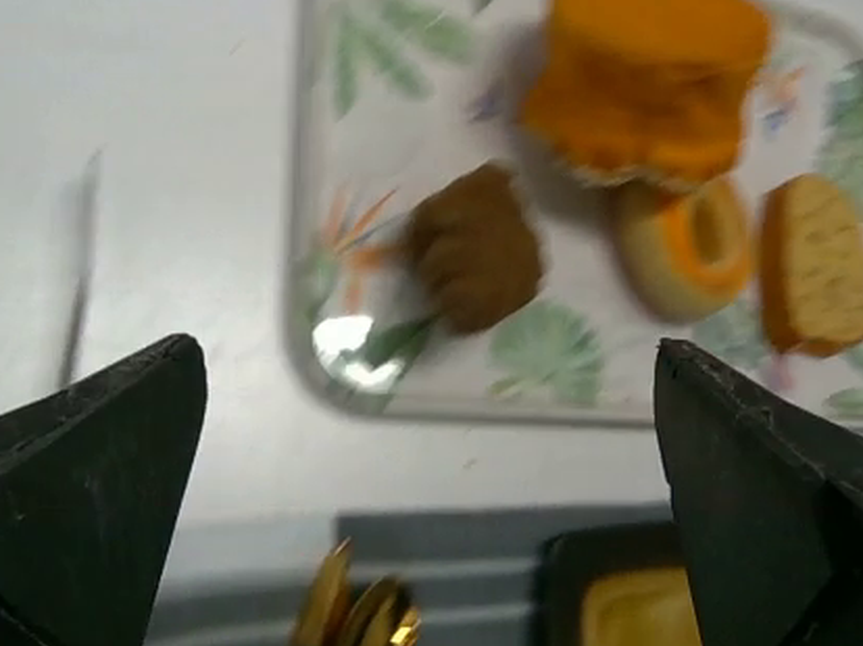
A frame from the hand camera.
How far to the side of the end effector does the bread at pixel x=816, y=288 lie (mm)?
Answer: Right by 229 millimeters
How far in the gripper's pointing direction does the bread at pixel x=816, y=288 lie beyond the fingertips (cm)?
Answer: About 23.1 centimeters
